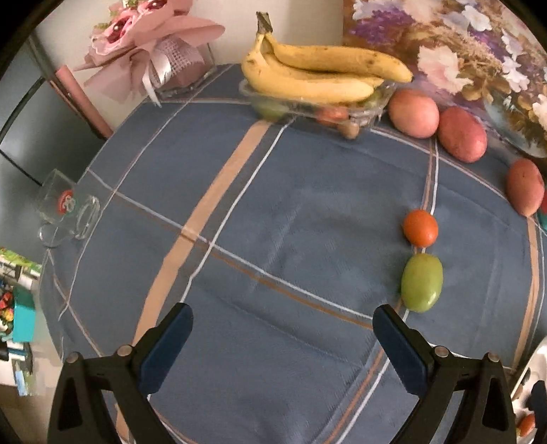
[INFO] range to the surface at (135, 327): 0.193 metres
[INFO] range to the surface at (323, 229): 0.205 metres
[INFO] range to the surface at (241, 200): 0.235 metres
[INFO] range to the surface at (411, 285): 0.143 metres
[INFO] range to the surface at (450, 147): 0.206 metres
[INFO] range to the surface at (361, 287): 0.175 metres
